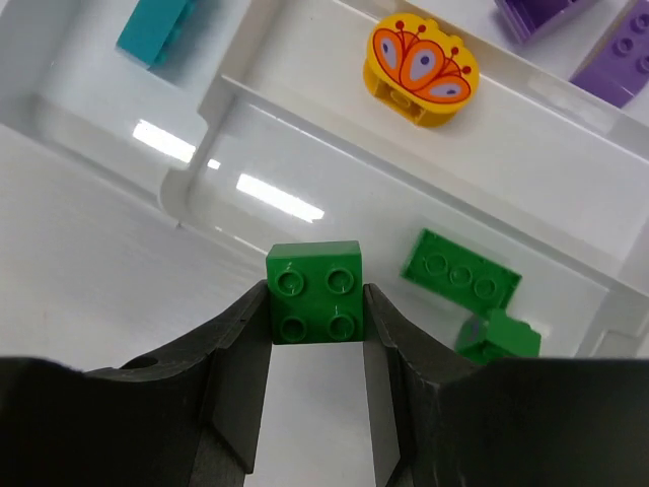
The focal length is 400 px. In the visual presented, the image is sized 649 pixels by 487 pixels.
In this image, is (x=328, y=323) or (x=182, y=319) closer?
(x=328, y=323)

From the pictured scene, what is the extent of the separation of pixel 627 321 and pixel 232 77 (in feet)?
0.86

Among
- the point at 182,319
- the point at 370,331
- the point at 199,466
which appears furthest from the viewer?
the point at 182,319

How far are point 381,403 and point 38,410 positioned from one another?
64 millimetres

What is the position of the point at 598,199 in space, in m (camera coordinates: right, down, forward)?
(0.161, -0.025, 0.240)

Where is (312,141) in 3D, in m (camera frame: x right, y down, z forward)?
(-0.013, -0.060, 0.240)

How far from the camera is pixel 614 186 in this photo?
0.24m

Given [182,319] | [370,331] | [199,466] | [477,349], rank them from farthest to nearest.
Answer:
[182,319], [477,349], [370,331], [199,466]

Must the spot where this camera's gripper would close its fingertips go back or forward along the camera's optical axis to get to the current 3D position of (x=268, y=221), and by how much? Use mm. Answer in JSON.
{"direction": "forward", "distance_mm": 93}

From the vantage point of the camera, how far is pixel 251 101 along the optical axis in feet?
0.78

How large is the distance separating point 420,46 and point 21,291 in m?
0.28

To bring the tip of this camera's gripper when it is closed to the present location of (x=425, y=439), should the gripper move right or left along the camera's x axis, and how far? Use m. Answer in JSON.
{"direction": "right", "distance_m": 0.019}

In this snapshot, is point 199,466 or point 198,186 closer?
point 199,466

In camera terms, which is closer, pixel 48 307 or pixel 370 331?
pixel 370 331

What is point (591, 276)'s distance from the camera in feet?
0.79

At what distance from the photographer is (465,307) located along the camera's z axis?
230 mm

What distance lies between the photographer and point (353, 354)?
9.74 inches

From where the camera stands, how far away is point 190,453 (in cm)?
6.6

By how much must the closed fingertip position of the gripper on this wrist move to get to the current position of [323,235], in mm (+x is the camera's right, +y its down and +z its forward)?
(0, -22, 93)

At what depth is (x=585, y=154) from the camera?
0.784 feet

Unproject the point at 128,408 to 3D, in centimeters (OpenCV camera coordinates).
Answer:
(-2.5, 2.0, 4.8)

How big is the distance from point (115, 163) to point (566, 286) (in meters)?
0.29

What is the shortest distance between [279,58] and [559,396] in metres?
0.24

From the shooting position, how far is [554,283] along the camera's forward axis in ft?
0.79

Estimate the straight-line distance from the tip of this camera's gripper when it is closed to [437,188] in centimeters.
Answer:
11.5

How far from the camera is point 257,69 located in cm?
23.9

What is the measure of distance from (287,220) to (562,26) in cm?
20.2
